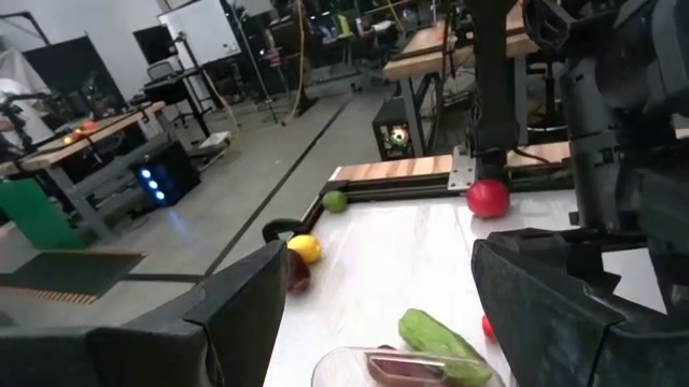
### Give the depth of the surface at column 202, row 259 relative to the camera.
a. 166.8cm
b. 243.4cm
b.

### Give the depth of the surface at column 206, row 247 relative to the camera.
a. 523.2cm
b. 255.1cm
b.

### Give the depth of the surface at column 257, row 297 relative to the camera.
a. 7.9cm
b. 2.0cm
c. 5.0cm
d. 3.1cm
a.

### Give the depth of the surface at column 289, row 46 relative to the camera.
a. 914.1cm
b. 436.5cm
b.

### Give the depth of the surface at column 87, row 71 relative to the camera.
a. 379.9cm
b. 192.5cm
a.

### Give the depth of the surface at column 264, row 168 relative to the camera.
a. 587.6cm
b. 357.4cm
b.

